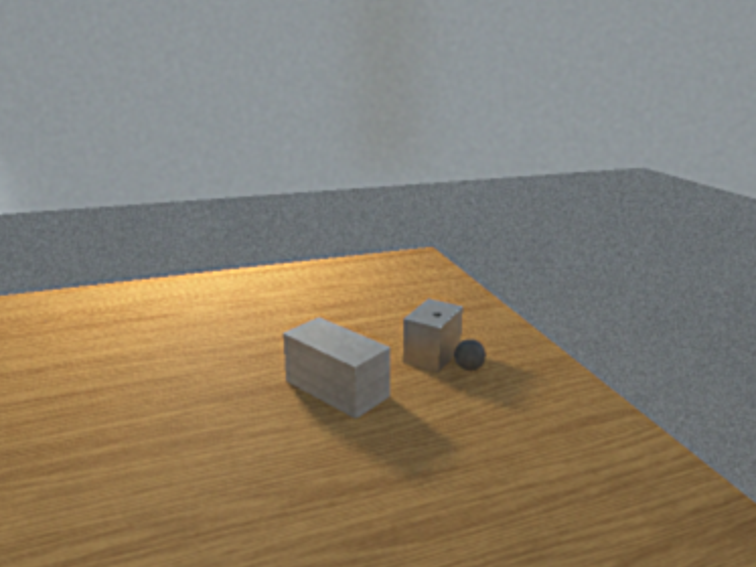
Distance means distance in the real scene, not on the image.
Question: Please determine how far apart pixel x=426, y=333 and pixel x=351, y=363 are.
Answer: 129 mm

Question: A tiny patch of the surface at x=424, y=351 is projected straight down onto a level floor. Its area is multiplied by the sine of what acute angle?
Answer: 0 deg

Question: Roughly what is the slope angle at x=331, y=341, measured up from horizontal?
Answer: 1 deg

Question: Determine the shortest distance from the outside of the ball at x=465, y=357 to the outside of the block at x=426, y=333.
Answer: 10 mm

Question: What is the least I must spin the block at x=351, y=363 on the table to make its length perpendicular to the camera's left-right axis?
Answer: 48 deg

